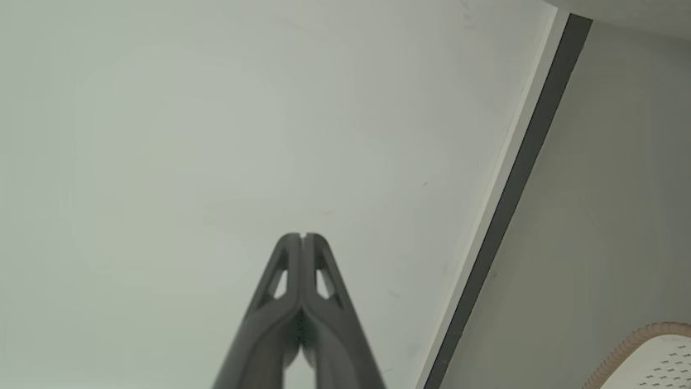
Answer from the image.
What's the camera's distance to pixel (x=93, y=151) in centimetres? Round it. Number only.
65
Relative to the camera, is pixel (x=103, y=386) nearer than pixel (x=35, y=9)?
nope
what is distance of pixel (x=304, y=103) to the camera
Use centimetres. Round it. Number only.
67
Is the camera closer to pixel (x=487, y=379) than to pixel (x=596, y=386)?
nope
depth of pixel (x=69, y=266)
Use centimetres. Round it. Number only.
75
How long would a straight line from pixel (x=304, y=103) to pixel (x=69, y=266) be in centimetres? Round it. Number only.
57
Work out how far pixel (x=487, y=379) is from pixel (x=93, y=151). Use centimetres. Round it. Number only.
90
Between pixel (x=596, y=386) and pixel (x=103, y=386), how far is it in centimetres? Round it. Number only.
103
